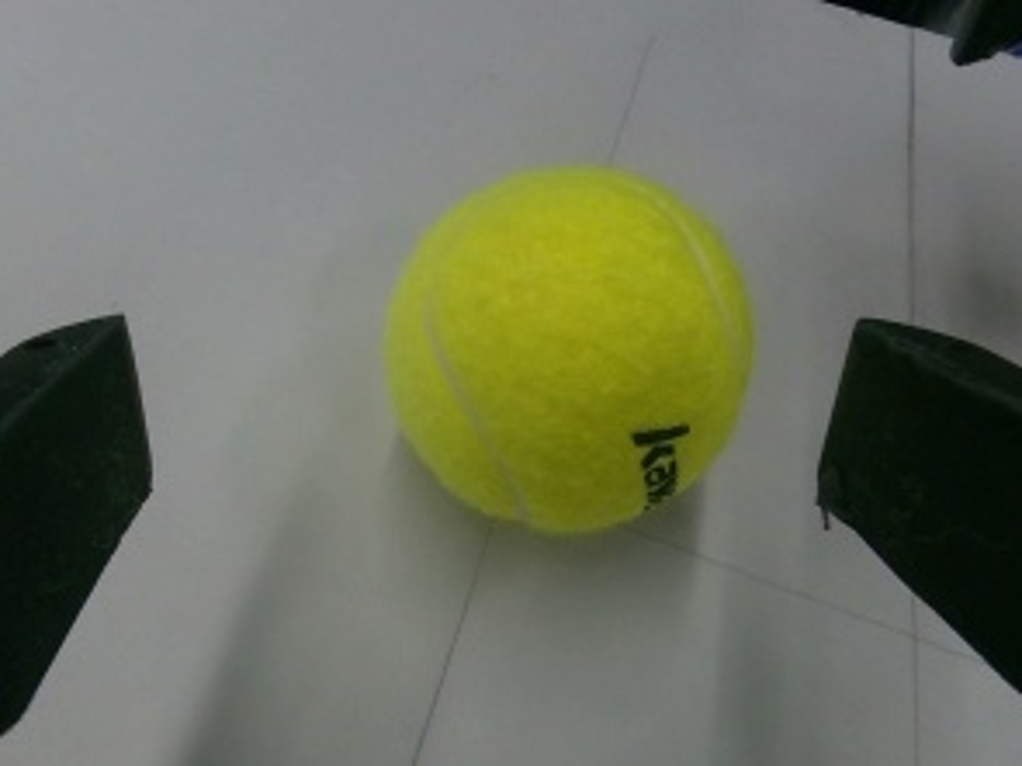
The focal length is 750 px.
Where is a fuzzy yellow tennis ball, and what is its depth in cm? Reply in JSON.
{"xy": [573, 320], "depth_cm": 11.1}
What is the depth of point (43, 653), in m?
0.072
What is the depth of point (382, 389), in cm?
17.2
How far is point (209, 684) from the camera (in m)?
0.134
